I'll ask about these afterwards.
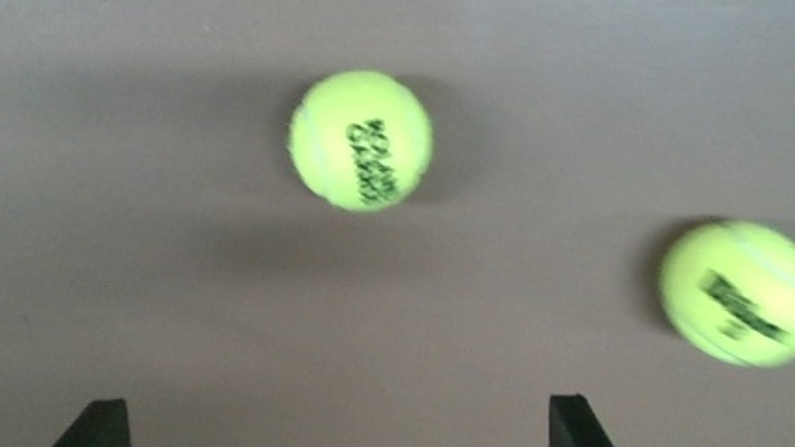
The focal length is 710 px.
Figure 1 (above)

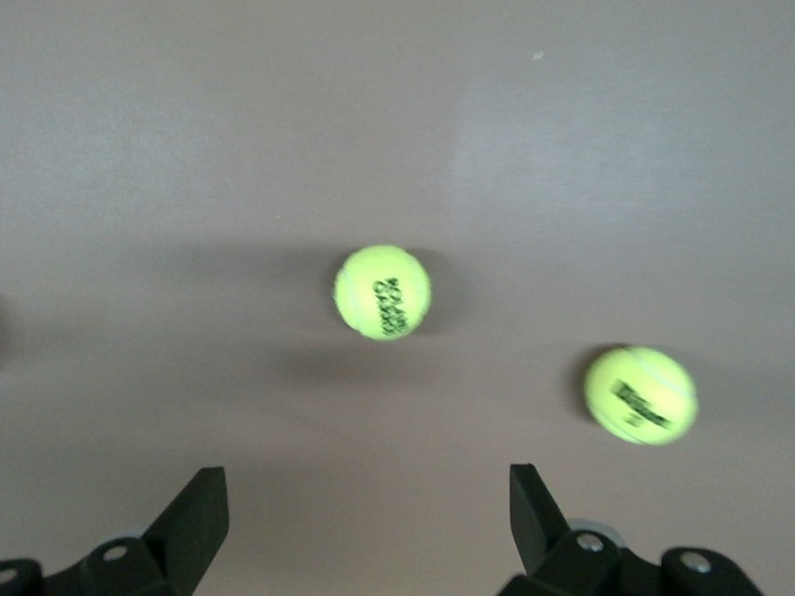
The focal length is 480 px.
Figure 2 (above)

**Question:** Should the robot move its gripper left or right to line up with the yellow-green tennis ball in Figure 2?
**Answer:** Right

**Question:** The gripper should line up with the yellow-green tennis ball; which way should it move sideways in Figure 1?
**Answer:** Right

